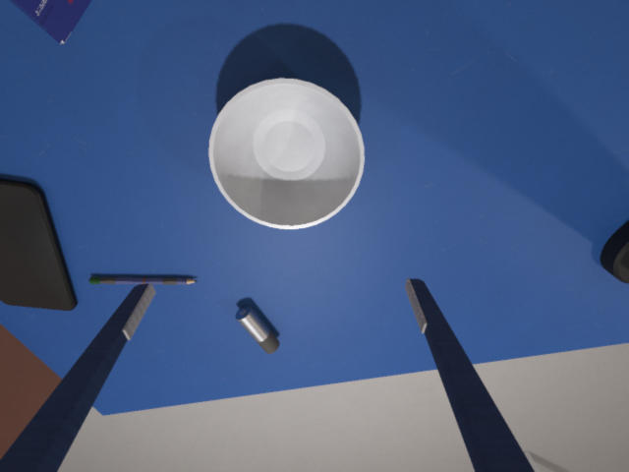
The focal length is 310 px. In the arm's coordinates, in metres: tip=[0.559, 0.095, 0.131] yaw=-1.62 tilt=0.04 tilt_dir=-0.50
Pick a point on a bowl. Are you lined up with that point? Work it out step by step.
Bowl: at (286, 153)
Spot straight below the gripper: (291, 137)
Offset right in the picture ≈ -0.005 m
Offset up in the picture ≈ -0.013 m
Picture right, in the arm's axes = (cos(yaw), sin(yaw)) = (cos(-1.62), sin(-1.62)) = (-0.049, -0.999)
Picture up, in the arm's axes = (-sin(yaw), cos(yaw)) = (0.999, -0.049)
Move = offset right · picture right + offset up · picture up = -0.005 · (-0.049, -0.999) + (-0.013) · (0.999, -0.049) = (-0.013, 0.006) m
Goal = tip + move = (0.559, 0.095) + (-0.013, 0.006) = (0.546, 0.101) m
Length of the move = √((-0.013)² + 0.006²) = 0.014 m
Lined up (within 0.02 m)? 0.014 < 0.02, so yes
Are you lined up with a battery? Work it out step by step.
Battery: at (257, 328)
Spot straight below the gripper: (291, 137)
Offset right in the picture ≈ -0.049 m
Offset up in the picture ≈ -0.216 m
Picture right, in the arm's axes = (cos(yaw), sin(yaw)) = (cos(-1.62), sin(-1.62)) = (-0.049, -0.999)
Picture up, in the arm's axes = (-sin(yaw), cos(yaw)) = (0.999, -0.049)
Move = offset right · picture right + offset up · picture up = -0.049 · (-0.049, -0.999) + (-0.216) · (0.999, -0.049) = (-0.213, 0.060) m
Goal = tip + move = (0.559, 0.095) + (-0.213, 0.060) = (0.346, 0.155) m
Length of the move = √((-0.213)² + 0.060²) = 0.221 m
Lined up (within 0.02 m)? 0.221 ≥ 0.02, so no
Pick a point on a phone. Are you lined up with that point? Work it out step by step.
Phone: at (30, 251)
Spot straight below the gripper: (291, 137)
Offset right in the picture ≈ -0.259 m
Offset up in the picture ≈ -0.103 m
Picture right, in the arm's axes = (cos(yaw), sin(yaw)) = (cos(-1.62), sin(-1.62)) = (-0.049, -0.999)
Picture up, in the arm's axes = (-sin(yaw), cos(yaw)) = (0.999, -0.049)
Move = offset right · picture right + offset up · picture up = -0.259 · (-0.049, -0.999) + (-0.103) · (0.999, -0.049) = (-0.090, 0.264) m
Goal = tip + move = (0.559, 0.095) + (-0.090, 0.264) = (0.469, 0.359) m
Length of the move = √((-0.090)² + 0.264²) = 0.279 m
Lined up (within 0.02 m)? 0.279 ≥ 0.02, so no
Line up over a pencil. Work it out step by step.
Pencil: at (140, 280)
Spot straight below the gripper: (291, 137)
Offset right in the picture ≈ -0.169 m
Offset up in the picture ≈ -0.146 m
Picture right, in the arm's axes = (cos(yaw), sin(yaw)) = (cos(-1.62), sin(-1.62)) = (-0.049, -0.999)
Picture up, in the arm's axes = (-sin(yaw), cos(yaw)) = (0.999, -0.049)
Move = offset right · picture right + offset up · picture up = -0.169 · (-0.049, -0.999) + (-0.146) · (0.999, -0.049) = (-0.138, 0.176) m
Goal = tip + move = (0.559, 0.095) + (-0.138, 0.176) = (0.421, 0.271) m
Length of the move = √((-0.138)² + 0.176²) = 0.224 m
Lined up before the move (within 0.02 m)? 0.224 ≥ 0.02, so no
